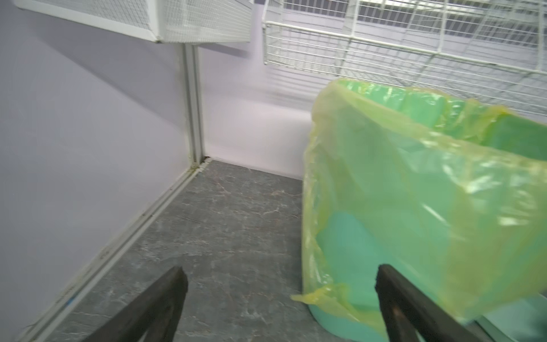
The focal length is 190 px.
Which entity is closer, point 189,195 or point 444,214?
point 444,214

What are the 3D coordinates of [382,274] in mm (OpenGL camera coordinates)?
(44, -41, -81)

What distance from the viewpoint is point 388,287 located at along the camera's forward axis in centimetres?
7.5

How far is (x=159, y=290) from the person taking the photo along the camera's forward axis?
3.02 inches

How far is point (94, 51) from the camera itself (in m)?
0.271

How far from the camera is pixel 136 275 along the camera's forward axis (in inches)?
10.92

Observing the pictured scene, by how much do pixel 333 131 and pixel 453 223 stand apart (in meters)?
0.099

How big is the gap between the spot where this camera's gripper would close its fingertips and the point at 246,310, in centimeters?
21.5

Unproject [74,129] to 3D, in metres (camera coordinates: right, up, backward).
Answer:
(-0.278, 0.050, -0.263)

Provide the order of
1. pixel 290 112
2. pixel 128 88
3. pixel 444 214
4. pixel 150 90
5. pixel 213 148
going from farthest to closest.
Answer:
pixel 213 148, pixel 290 112, pixel 150 90, pixel 128 88, pixel 444 214

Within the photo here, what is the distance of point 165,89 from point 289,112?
0.918 ft

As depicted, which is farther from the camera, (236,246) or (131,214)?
(131,214)

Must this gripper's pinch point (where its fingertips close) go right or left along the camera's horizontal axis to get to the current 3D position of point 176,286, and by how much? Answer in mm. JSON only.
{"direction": "left", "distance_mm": 43}

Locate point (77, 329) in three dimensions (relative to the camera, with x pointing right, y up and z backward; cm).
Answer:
(-23.3, -17.5, -22.3)

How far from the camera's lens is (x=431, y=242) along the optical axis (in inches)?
4.11

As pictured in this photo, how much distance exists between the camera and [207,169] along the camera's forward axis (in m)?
0.505

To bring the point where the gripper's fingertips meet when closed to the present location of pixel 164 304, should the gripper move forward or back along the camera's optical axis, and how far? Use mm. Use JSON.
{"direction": "back", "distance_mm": 18}

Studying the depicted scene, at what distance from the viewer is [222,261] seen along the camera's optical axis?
12.30 inches

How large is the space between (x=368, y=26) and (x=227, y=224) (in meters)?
0.443

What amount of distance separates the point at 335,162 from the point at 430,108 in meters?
0.214

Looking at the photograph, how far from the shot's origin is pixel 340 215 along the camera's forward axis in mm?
168

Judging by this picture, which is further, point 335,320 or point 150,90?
point 150,90

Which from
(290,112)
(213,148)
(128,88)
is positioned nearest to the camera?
(128,88)

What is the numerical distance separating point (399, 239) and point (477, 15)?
0.436 metres

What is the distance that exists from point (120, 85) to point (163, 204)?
216 millimetres

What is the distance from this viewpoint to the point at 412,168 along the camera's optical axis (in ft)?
0.328

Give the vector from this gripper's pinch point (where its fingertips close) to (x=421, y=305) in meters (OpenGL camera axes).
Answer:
(0.046, 0.011, 0.035)
